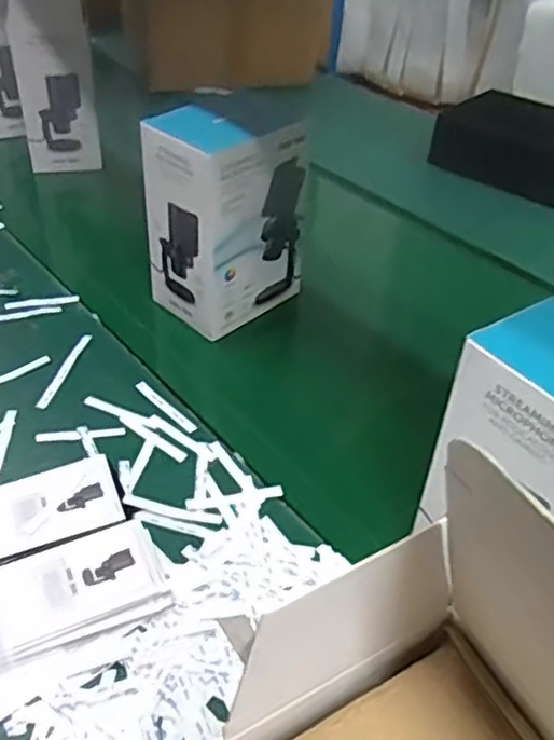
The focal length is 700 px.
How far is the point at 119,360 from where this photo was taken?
2.551 ft

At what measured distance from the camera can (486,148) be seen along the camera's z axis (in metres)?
1.24

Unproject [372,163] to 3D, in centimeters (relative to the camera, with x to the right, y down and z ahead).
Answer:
(17.6, -38.6, 130.7)

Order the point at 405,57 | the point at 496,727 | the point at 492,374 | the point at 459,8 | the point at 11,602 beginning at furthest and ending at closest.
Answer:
the point at 405,57
the point at 459,8
the point at 11,602
the point at 492,374
the point at 496,727

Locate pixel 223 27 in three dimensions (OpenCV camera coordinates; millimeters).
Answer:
(-116, -734, 1473)

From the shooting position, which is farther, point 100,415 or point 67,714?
point 100,415

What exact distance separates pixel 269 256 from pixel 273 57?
3.093 ft

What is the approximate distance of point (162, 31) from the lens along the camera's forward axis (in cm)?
147.8

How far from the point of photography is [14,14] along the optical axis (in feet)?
3.53

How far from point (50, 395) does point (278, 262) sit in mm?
313

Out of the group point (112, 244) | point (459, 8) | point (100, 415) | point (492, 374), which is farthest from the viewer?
point (459, 8)

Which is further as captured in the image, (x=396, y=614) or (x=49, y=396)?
(x=49, y=396)

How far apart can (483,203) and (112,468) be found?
0.86 m

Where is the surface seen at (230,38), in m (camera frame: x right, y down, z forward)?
(-0.104, -0.724, 1.501)

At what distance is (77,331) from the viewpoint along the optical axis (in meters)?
0.81

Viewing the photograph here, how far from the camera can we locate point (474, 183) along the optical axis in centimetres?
123.6

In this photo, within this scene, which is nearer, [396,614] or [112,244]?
[396,614]

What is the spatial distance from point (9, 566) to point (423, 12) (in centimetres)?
160.5

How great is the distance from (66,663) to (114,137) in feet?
4.77

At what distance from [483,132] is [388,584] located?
115.3 cm

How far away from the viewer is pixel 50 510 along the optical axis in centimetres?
60.4

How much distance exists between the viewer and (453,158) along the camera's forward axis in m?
1.25

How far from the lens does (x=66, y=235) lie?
1.27m
